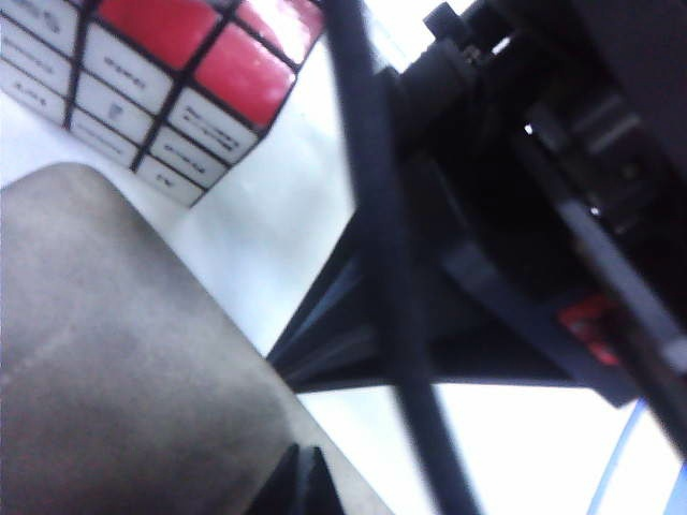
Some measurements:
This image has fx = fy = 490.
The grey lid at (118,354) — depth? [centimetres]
Approximately 9.9 centimetres.

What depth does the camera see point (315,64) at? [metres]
Approximately 0.180 metres.

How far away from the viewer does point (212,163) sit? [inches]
Approximately 4.5 inches.

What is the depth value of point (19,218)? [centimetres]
Approximately 9.5 centimetres.

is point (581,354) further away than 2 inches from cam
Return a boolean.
True

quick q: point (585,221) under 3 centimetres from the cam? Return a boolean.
False

